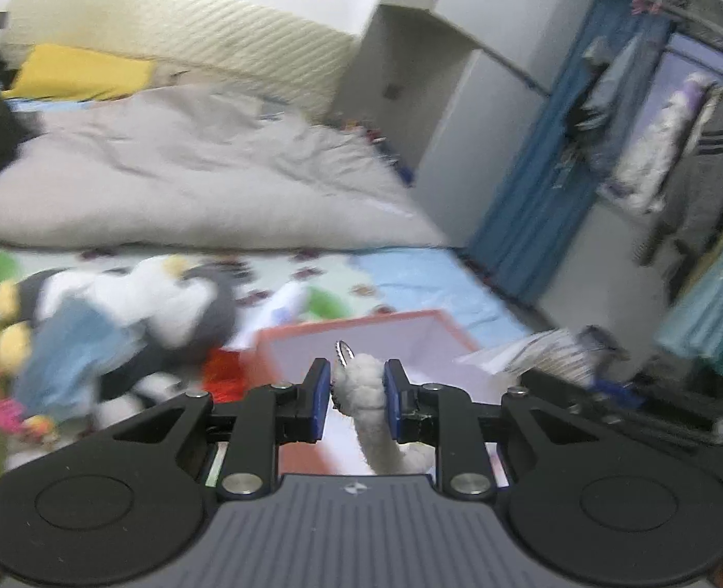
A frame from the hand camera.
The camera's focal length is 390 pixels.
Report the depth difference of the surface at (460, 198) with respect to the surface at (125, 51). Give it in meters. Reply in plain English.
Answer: Compared with the surface at (125, 51), the surface at (460, 198) is farther from the lens by 1.04 metres.
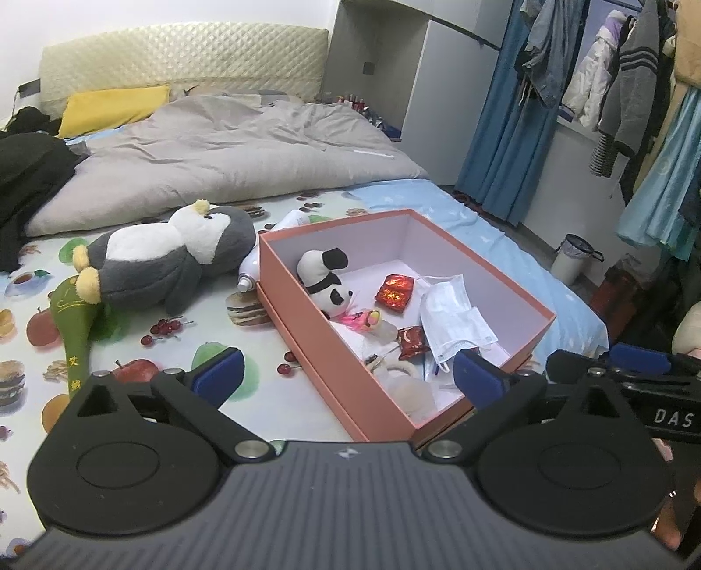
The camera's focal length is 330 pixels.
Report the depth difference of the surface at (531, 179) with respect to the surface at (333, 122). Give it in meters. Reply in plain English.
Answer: Compared with the surface at (333, 122), the surface at (531, 179) is farther from the lens by 0.78 metres.
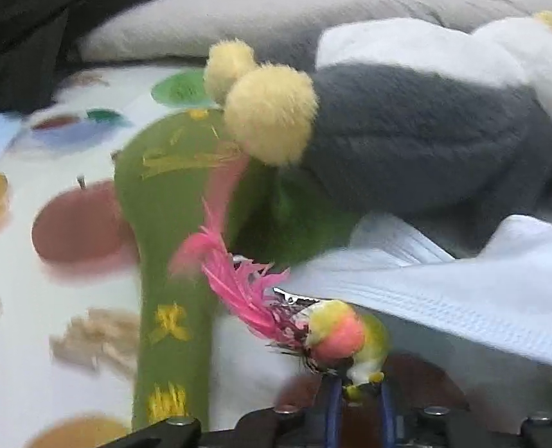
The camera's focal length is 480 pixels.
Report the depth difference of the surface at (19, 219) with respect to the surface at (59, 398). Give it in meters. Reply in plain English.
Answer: Compared with the surface at (59, 398), the surface at (19, 219) is farther from the lens by 0.11 metres.
